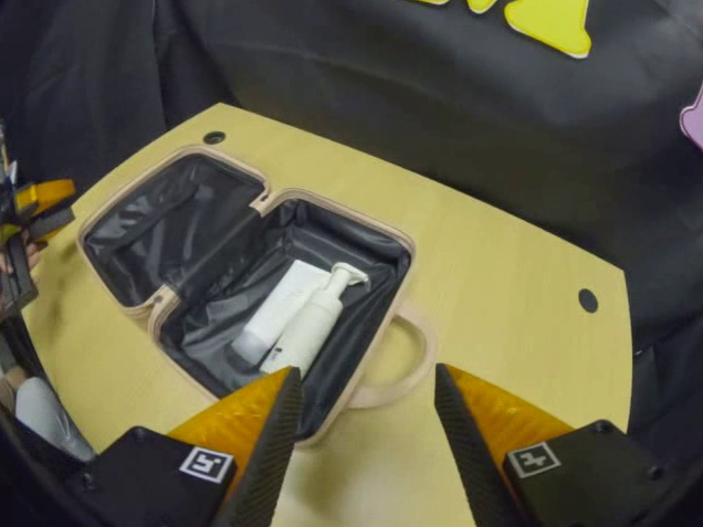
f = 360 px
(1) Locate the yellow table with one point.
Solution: 497,255
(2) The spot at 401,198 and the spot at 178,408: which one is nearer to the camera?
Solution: spot at 178,408
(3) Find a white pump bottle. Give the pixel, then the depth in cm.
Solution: 313,327, 40.9 cm
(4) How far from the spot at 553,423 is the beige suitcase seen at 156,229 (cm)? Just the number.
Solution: 53.7
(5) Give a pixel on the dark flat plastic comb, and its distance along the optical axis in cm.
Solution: not in frame
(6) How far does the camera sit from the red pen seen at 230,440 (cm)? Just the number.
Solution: red pen not visible
